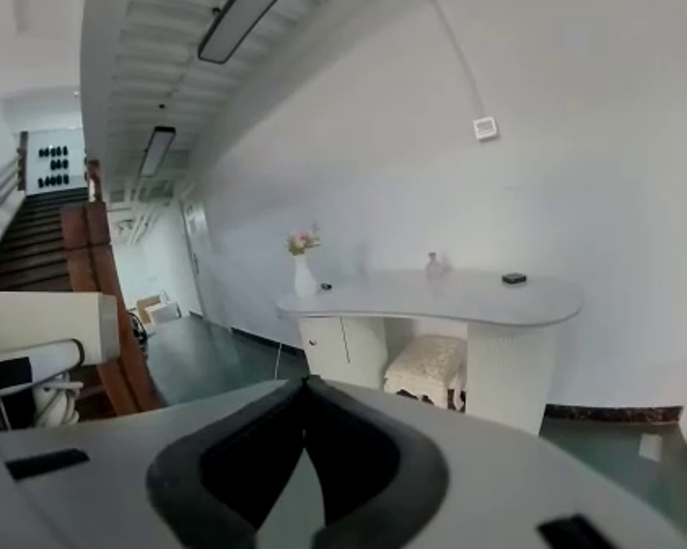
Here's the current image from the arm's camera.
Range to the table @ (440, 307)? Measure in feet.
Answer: Approximately 2.4 ft.
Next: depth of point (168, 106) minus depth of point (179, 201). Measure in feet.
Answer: Approximately -5.3 ft.
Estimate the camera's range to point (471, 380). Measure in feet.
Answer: Approximately 2.5 ft.
